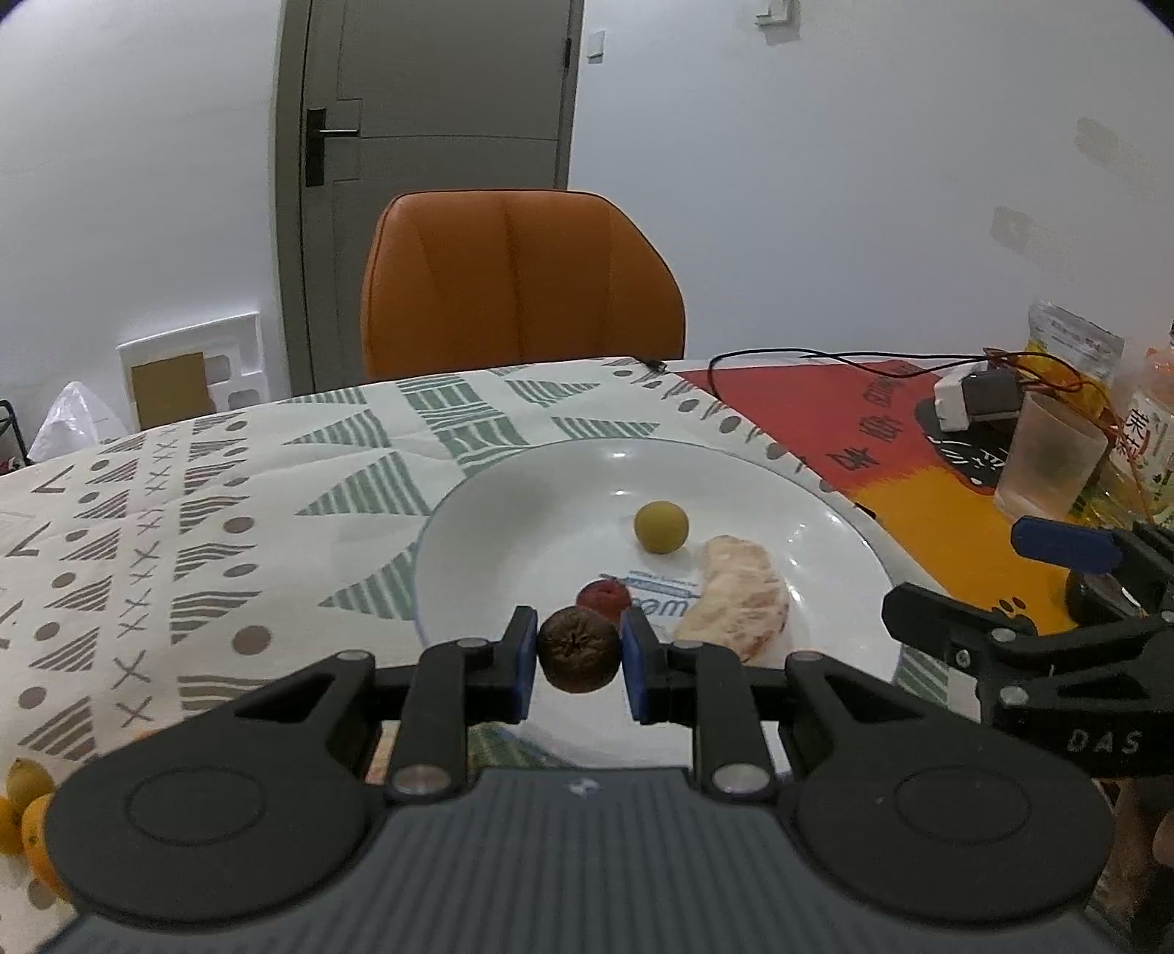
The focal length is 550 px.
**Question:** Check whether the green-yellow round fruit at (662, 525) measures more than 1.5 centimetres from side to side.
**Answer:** yes

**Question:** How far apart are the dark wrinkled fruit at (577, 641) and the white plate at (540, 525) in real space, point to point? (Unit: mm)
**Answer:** Estimated: 142 millimetres.

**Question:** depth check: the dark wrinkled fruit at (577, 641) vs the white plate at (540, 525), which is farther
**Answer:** That's the white plate.

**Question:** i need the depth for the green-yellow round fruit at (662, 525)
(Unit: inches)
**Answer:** Looks like 10.4 inches.

